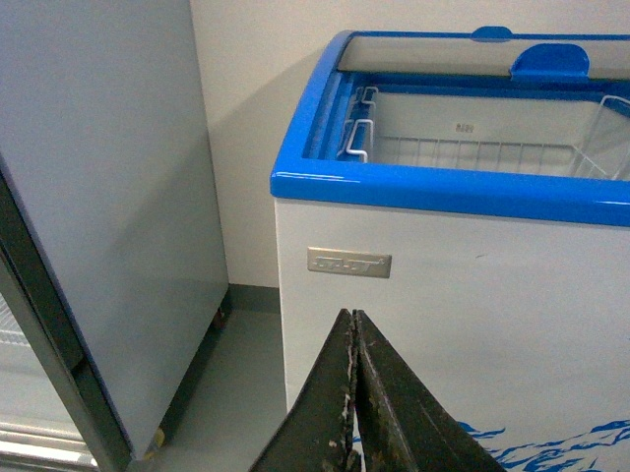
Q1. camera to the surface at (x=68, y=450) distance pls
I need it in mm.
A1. 710

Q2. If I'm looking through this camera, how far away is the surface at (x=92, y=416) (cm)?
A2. 61.7

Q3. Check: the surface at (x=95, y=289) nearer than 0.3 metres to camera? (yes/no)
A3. No.

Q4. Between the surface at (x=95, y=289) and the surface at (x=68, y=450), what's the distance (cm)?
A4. 35.2

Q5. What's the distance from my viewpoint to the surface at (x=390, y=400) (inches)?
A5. 2.7

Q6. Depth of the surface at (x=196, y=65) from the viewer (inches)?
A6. 33.6

